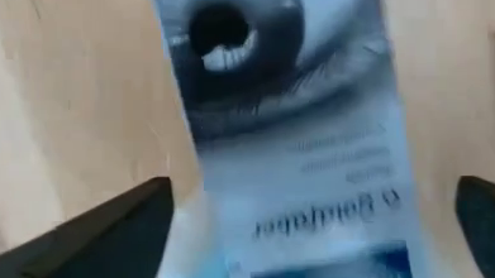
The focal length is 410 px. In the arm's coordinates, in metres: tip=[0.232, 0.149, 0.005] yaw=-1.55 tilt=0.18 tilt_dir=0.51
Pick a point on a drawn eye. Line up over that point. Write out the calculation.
Drawn eye: pixel (275, 34)
Where the gripper would land: (322, 196)
Error right in the picture ≈ -0.012 m
Error up in the picture ≈ 0.041 m
Picture right, in the arm's axes = (cos(yaw), sin(yaw)) = (cos(-1.55), sin(-1.55)) = (0.021, -1.000)
Picture up, in the arm's axes = (-sin(yaw), cos(yaw)) = (1.000, 0.021)
Move = error right * picture right + error up * picture up = -0.012 * (0.021, -1.000) + 0.041 * (1.000, 0.021) = (0.041, 0.013) m
Goal = tip + move = (0.232, 0.149) + (0.041, 0.013) = (0.273, 0.162) m
Length of the move = sqrt(0.041^2 + 0.013^2) = 0.043 m
Already lined up (within 0.02 m)? 0.043 >= 0.02, so no
